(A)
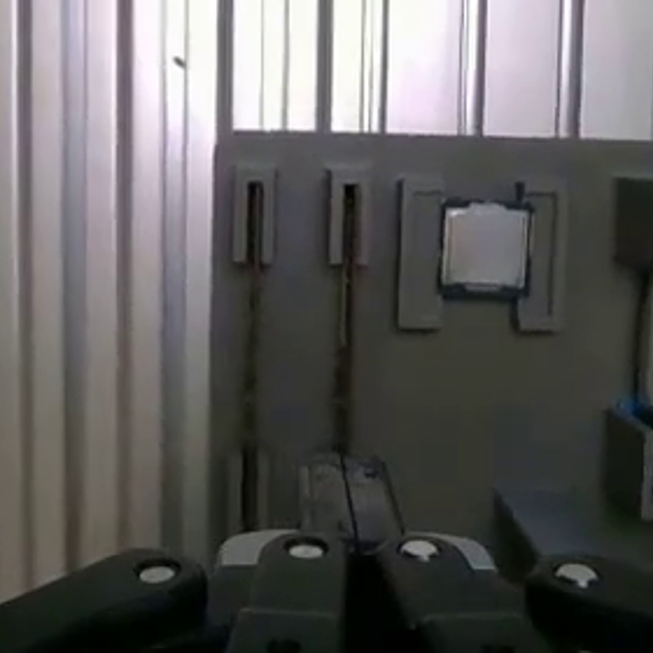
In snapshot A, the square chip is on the right.
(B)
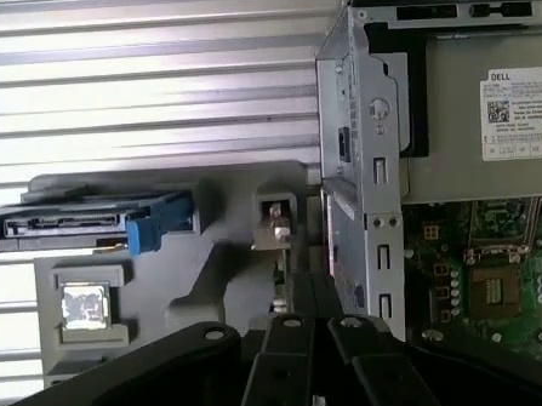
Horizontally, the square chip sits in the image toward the left.
